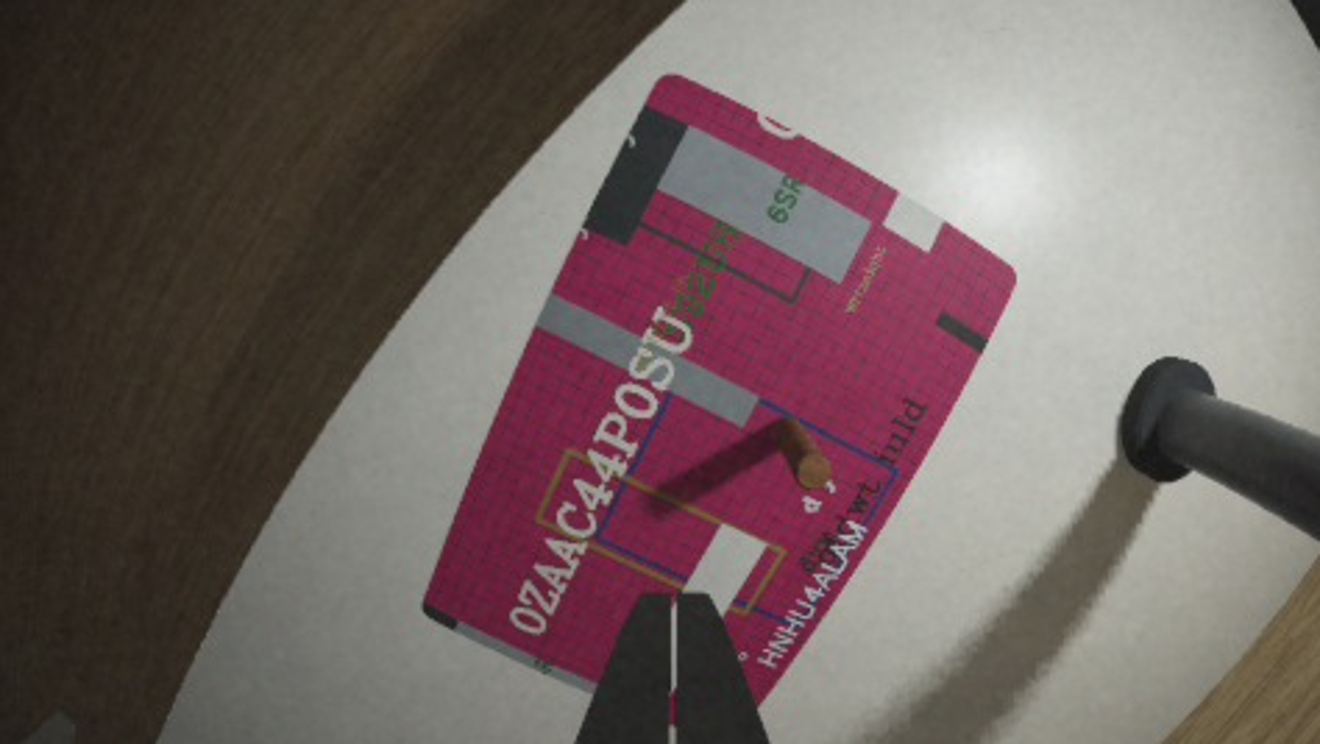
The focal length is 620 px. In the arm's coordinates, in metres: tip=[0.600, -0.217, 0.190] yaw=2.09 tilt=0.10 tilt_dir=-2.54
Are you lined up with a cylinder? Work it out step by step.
Cylinder: at (800, 455)
Where the gripper would land: (679, 389)
Error right in the image ≈ 0.058 m
Error up in the image ≈ -0.017 m
Image right, in the arm's axes = (cos(yaw), sin(yaw)) = (cos(2.09), sin(2.09)) = (-0.496, 0.868)
Image up, in the arm's axes = (-sin(yaw), cos(yaw)) = (-0.868, -0.496)
Move = error right × image right + error up × image up = 0.058 × (-0.496, 0.868) + (-0.017) × (-0.868, -0.496) = (-0.014, 0.059) m
New position = tip + move = (0.600, -0.217) + (-0.014, 0.059) = (0.586, -0.158) m
Distance to move = √((-0.014)² + 0.059²) = 0.061 m
Lined up (within 0.02 m)? 0.061 ≥ 0.02, so no
